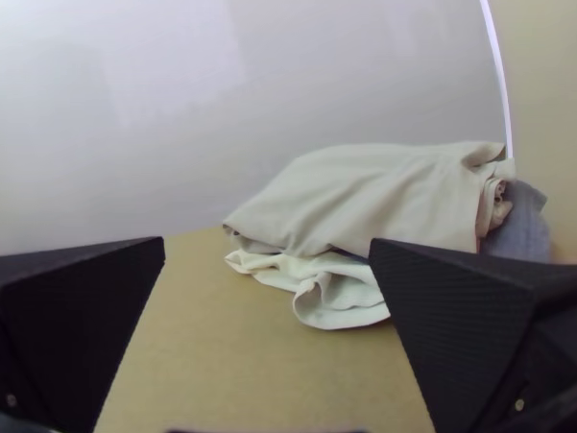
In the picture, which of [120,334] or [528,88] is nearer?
[120,334]

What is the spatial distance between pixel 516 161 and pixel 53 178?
3.811ft

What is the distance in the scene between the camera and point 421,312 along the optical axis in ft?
0.258

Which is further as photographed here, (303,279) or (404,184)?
(303,279)

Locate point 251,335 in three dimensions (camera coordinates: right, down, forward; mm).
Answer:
(-33, 113, 296)

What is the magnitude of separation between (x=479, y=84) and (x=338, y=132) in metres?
0.362

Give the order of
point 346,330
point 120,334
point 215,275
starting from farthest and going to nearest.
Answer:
point 215,275
point 346,330
point 120,334

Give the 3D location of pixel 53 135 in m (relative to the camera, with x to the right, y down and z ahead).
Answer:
(-0.556, -0.169, 0.618)

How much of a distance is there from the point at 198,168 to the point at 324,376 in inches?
20.93

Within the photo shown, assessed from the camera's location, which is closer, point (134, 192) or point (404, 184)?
point (404, 184)

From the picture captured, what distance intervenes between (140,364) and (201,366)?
67 mm

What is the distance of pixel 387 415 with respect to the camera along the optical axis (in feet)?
0.602

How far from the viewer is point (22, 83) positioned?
1.839 ft

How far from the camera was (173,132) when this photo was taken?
0.634 metres

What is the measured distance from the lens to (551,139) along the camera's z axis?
66.9cm

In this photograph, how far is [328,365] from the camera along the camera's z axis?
0.792ft

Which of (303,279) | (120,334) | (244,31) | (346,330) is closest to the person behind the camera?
(120,334)

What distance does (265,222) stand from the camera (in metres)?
0.360

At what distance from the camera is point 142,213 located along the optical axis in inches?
27.41

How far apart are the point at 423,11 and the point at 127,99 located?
664 mm

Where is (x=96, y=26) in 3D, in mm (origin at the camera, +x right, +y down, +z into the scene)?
(-414, -393, 531)

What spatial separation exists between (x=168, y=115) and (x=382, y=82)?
44.6cm

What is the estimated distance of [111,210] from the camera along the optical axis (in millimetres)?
692
